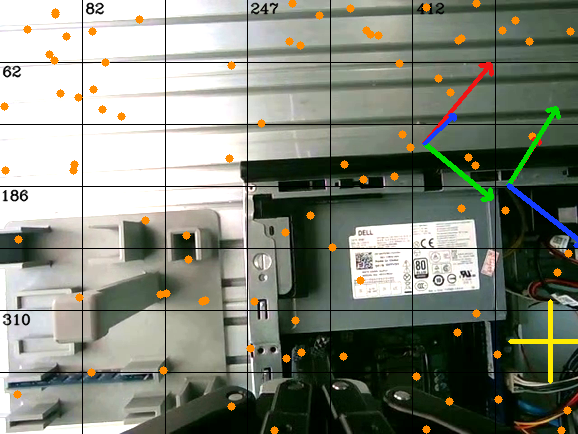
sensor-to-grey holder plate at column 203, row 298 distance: 36.3 centimetres.
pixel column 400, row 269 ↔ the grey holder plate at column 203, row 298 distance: 21.9 centimetres.
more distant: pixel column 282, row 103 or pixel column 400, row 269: Pixel column 282, row 103.
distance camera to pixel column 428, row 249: 21.5 centimetres.
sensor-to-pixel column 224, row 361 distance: 36.2 centimetres.
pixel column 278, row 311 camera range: 20.4 centimetres.
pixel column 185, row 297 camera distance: 36.2 centimetres.
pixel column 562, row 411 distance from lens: 30.7 centimetres.
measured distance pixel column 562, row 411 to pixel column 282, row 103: 38.3 centimetres.
